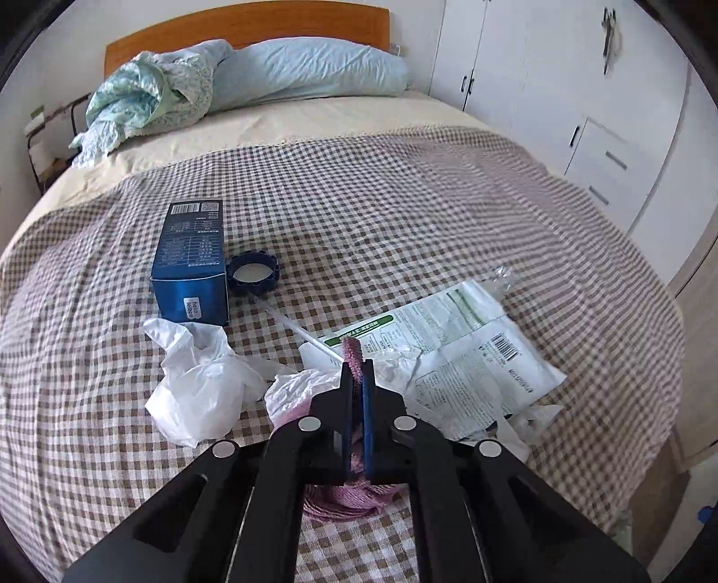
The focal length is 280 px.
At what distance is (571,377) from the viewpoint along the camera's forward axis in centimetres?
20.3

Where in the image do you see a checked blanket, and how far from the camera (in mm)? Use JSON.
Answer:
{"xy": [404, 215], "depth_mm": 343}

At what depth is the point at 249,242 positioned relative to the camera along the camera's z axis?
286 mm

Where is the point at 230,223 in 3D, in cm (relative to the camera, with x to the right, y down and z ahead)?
(-15.1, -9.5, 30.4)

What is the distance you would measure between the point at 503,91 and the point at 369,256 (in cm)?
160.4

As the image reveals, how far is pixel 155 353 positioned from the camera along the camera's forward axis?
17.4 cm

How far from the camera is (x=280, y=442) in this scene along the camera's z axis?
6.4 centimetres

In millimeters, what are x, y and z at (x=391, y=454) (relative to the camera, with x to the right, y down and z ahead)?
(10, 41, 65)

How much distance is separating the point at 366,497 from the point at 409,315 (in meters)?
0.162

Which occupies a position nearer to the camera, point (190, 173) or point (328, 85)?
point (190, 173)

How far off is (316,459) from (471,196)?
44.8cm

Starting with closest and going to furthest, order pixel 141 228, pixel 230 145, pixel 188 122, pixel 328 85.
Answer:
pixel 141 228
pixel 230 145
pixel 188 122
pixel 328 85

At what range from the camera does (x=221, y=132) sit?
0.559m

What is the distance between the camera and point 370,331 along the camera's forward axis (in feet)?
0.741

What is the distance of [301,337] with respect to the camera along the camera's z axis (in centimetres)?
21.7

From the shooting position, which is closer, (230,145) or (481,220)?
(481,220)

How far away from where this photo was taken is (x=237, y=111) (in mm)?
712

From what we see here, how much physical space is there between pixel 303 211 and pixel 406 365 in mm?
239
